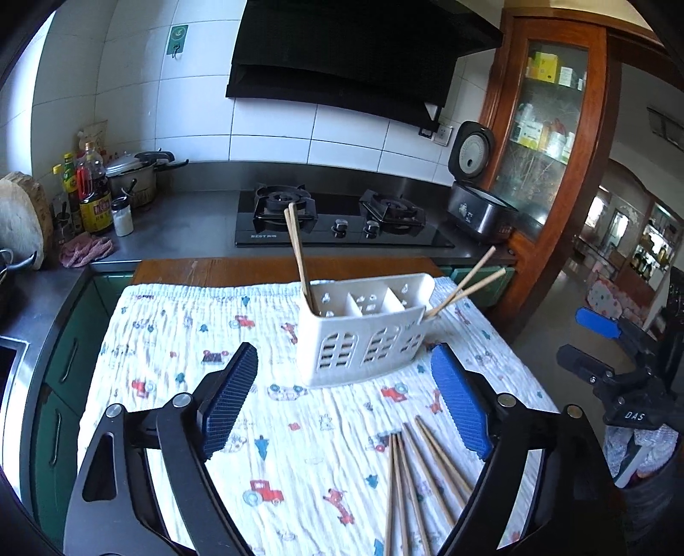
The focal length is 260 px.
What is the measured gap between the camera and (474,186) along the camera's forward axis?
1105 millimetres

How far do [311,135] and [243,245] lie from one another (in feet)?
1.98

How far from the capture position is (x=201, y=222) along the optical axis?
71.5 centimetres

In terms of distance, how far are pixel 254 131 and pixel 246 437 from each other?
101.6 centimetres

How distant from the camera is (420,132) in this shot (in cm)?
108.5

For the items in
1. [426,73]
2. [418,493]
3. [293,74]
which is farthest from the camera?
[426,73]

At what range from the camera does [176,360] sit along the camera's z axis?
329 millimetres

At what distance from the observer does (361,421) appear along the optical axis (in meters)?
0.32

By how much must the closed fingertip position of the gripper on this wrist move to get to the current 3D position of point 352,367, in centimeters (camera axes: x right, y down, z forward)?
(1.0, 9.0, 21.8)

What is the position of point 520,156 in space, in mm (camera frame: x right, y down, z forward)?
(860, -589, 989)

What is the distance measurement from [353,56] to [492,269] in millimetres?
991

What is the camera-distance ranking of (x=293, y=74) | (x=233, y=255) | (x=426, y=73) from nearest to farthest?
(x=233, y=255)
(x=293, y=74)
(x=426, y=73)

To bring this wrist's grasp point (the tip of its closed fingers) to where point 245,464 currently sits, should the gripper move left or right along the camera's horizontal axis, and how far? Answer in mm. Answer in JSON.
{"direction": "left", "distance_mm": 117}

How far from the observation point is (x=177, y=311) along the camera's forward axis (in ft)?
1.34

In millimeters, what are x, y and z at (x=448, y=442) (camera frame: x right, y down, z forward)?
(148, 237, 301)

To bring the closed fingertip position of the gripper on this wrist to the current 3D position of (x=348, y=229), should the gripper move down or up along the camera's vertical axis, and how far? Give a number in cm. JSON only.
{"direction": "up", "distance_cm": 18.8}

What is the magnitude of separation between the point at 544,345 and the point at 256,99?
2.27 m

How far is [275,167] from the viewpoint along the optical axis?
0.98 meters

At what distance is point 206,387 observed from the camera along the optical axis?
7.7cm

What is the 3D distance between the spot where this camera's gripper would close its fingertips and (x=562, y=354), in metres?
0.17

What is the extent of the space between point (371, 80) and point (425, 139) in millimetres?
427

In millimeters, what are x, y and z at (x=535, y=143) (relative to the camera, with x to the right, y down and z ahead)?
(904, -632, 890)

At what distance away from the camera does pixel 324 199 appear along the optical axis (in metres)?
1.04

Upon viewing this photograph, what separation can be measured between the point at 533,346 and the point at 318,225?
1.67m

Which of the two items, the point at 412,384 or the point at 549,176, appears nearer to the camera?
the point at 412,384

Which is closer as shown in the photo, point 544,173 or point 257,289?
point 257,289

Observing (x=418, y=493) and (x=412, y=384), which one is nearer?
(x=418, y=493)
